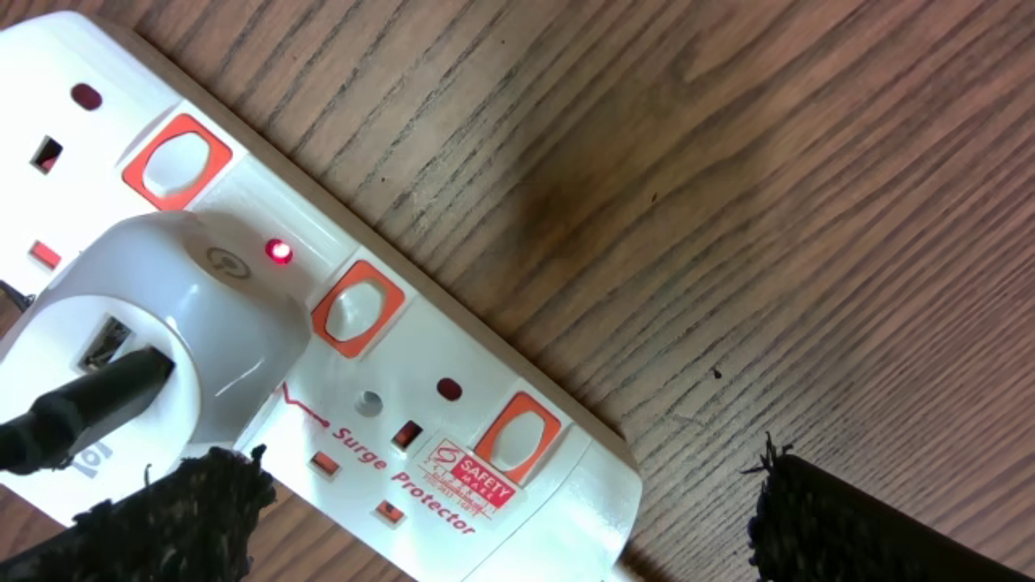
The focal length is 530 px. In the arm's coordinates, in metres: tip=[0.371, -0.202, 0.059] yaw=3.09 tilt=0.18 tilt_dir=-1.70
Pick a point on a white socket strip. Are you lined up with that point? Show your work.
White socket strip: pixel (426, 437)
Spot straight below the gripper: (510, 374)
Offset right in the picture: about -0.022 m
Offset up in the picture: about -0.015 m
Picture right, in the arm's axes = (cos(yaw), sin(yaw)) = (cos(3.09), sin(3.09)) = (-0.999, 0.052)
Picture up, in the arm's axes = (-sin(yaw), cos(yaw)) = (-0.052, -0.999)
Move = offset right * picture right + offset up * picture up = -0.022 * (-0.999, 0.052) + (-0.015) * (-0.052, -0.999) = (0.023, 0.014) m
Goal = tip + move = (0.371, -0.202) + (0.023, 0.014) = (0.394, -0.188) m
Distance to move = sqrt(0.023^2 + 0.014^2) = 0.027 m
Lined up (within 0.02 m)? 0.027 >= 0.02, so no
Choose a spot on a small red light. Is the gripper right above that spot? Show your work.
Small red light: pixel (278, 249)
Spot straight below the gripper: (510, 374)
Offset right in the picture: about -0.058 m
Offset up in the picture: about 0.034 m
Picture right, in the arm's axes = (cos(yaw), sin(yaw)) = (cos(3.09), sin(3.09)) = (-0.999, 0.052)
Picture up, in the arm's axes = (-sin(yaw), cos(yaw)) = (-0.052, -0.999)
Move = offset right * picture right + offset up * picture up = -0.058 * (-0.999, 0.052) + 0.034 * (-0.052, -0.999) = (0.056, -0.037) m
Goal = tip + move = (0.371, -0.202) + (0.056, -0.037) = (0.427, -0.239) m
Distance to move = sqrt(0.056^2 + (-0.037)^2) = 0.067 m
Lined up (within 0.02 m)? 0.067 >= 0.02, so no
